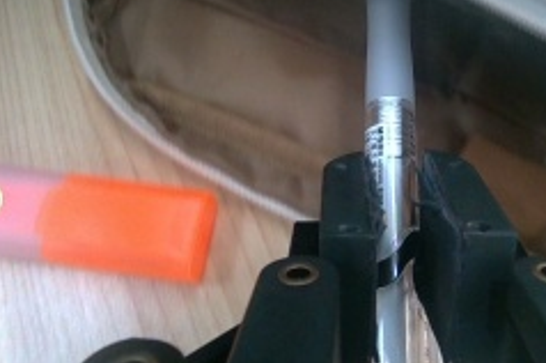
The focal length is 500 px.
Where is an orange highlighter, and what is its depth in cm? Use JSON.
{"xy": [113, 226], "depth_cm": 12.7}
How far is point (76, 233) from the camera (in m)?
0.126
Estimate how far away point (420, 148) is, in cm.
13.8
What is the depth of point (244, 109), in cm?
14.4
